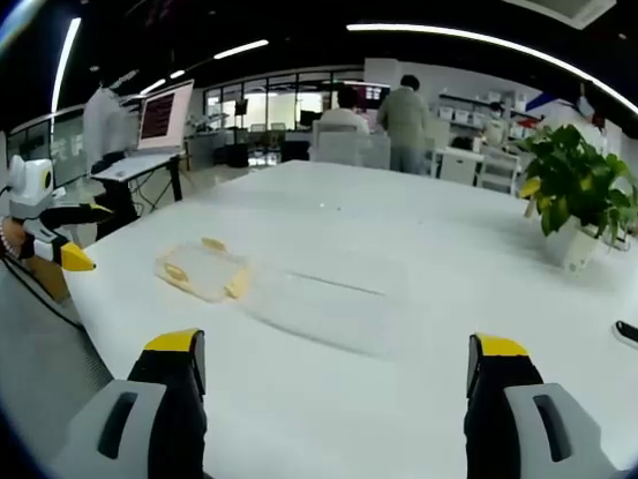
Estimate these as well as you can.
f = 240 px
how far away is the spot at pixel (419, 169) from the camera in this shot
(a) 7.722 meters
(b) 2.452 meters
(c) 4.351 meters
(b)
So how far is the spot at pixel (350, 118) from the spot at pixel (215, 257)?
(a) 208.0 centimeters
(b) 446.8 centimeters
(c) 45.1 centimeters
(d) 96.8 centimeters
(a)
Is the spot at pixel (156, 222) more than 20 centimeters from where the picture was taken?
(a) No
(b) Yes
(b)
